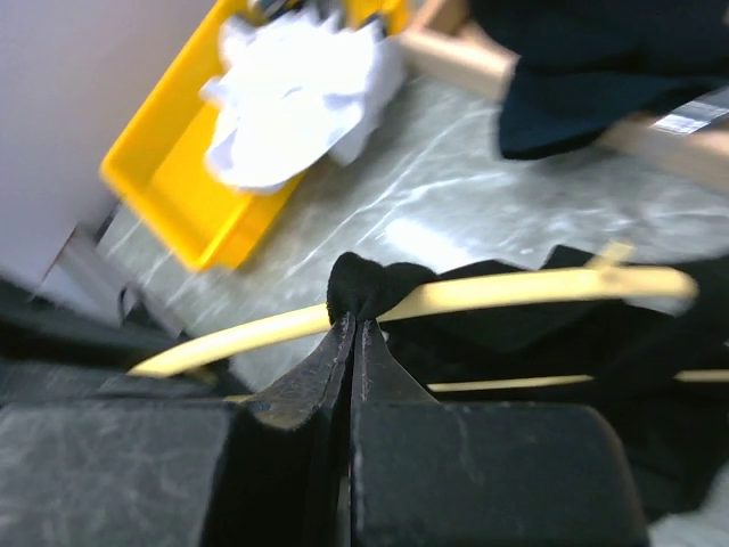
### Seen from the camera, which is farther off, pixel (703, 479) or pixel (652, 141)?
Pixel (652, 141).

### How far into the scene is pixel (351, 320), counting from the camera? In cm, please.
Approx. 13.6 centimeters.

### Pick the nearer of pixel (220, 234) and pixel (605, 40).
Pixel (605, 40).

